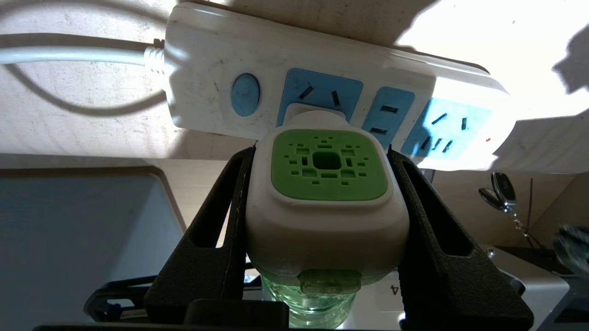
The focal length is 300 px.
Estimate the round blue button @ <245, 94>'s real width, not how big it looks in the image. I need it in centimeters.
About 1.3 cm.

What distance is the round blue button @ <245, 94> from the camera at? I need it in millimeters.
About 137 mm.

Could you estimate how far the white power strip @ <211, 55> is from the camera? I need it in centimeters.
About 12.5 cm.

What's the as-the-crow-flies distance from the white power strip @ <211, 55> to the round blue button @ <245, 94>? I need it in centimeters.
About 2.2 cm.

